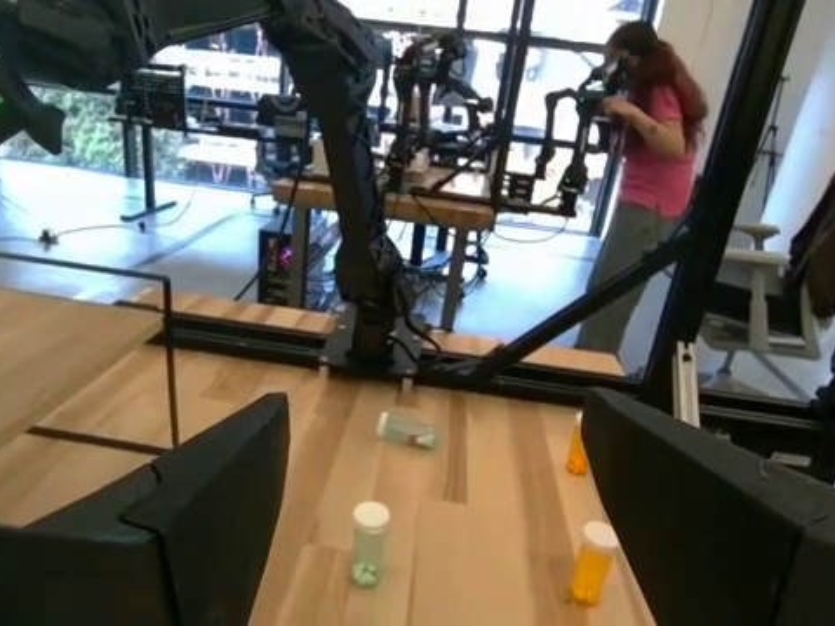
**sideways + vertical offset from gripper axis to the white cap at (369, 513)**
left 0.9 in, down 8.6 in

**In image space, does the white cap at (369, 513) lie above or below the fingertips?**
below

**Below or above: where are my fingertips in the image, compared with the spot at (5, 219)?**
below

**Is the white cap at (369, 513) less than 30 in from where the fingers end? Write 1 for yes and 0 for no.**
1

